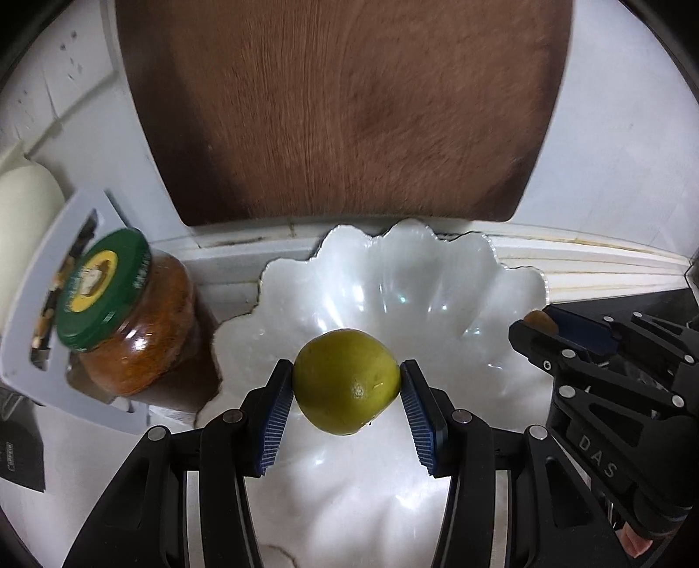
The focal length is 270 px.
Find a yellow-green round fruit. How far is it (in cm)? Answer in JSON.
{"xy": [347, 381], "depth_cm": 9.5}
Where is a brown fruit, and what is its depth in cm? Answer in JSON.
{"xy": [539, 320], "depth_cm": 12.6}
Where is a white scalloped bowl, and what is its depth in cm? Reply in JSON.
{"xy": [406, 288], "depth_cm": 23.6}
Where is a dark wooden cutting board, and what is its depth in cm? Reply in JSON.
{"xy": [349, 109], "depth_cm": 12.1}
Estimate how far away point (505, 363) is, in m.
0.20
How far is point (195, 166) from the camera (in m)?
0.14
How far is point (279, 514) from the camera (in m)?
0.12
